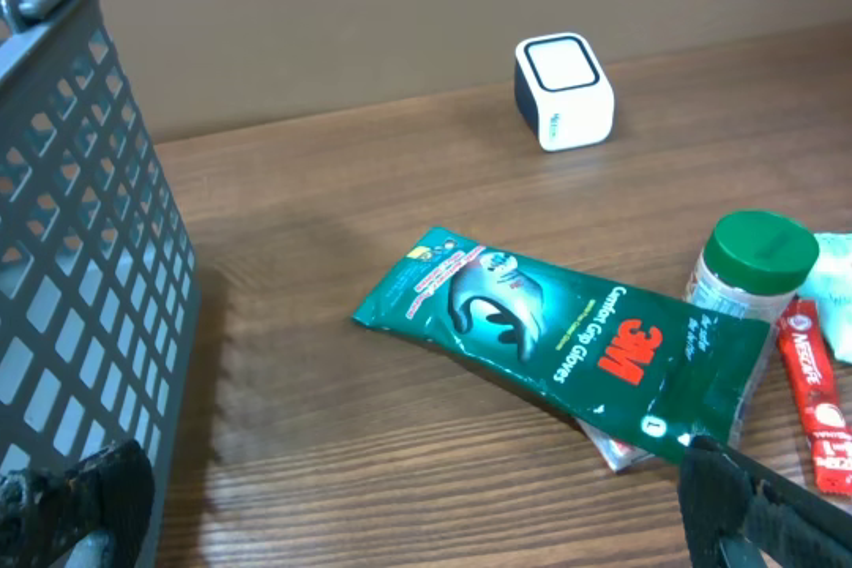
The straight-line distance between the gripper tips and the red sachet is 0.35m.
